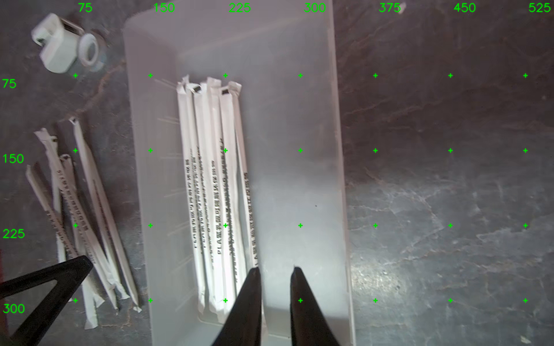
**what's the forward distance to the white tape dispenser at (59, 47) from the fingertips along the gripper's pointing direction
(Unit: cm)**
23.1cm

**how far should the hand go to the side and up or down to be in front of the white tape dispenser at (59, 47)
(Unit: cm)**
left 28.5cm and up 10.8cm

